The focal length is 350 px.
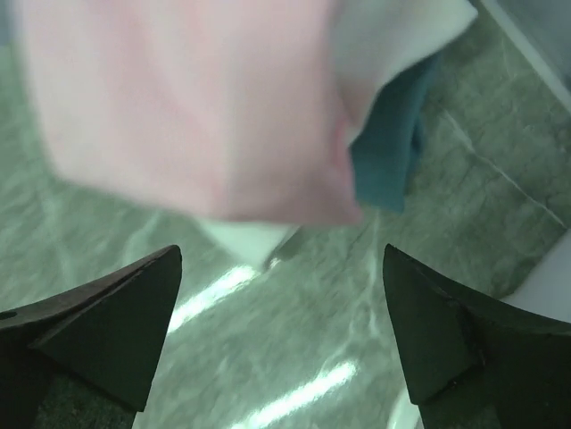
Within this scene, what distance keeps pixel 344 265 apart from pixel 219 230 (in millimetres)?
94

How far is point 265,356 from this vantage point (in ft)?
0.881

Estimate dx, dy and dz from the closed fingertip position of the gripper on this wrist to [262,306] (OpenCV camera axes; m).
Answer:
(-0.018, 0.053, 0.120)

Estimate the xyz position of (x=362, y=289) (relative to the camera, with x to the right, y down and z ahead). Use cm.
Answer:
(5.0, 5.5, 25.2)

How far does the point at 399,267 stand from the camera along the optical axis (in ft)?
0.415

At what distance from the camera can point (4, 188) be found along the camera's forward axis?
1.070ft

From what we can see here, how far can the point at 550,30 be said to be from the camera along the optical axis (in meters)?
0.226

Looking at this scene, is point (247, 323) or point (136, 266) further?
point (247, 323)

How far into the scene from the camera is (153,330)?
0.120 metres

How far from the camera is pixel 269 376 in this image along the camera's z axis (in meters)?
0.268

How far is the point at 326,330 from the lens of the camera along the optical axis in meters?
0.258

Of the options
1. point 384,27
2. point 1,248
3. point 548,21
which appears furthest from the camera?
point 1,248

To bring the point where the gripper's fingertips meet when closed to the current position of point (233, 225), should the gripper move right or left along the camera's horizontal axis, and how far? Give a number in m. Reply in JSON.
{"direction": "left", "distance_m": 0.030}

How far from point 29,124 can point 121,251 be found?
151mm

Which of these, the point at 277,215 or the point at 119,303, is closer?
the point at 119,303

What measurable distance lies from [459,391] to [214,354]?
233mm

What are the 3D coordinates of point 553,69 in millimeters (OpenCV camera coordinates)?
(168, -92, 223)

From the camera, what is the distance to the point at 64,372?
7.5 cm

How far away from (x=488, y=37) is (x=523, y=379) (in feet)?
0.802

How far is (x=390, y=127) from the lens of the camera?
201mm

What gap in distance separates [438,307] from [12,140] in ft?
1.278

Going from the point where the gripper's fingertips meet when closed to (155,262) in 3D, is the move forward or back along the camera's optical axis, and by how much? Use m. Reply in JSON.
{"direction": "back", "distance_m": 0.026}

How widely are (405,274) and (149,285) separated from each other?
0.087 metres

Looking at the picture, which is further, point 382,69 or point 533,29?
point 533,29

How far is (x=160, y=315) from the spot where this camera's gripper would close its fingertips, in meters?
0.052

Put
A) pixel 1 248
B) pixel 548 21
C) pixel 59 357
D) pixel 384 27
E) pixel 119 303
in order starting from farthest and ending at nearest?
pixel 1 248, pixel 548 21, pixel 384 27, pixel 119 303, pixel 59 357

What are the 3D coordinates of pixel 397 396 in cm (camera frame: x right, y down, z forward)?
(7.4, 13.0, 24.7)
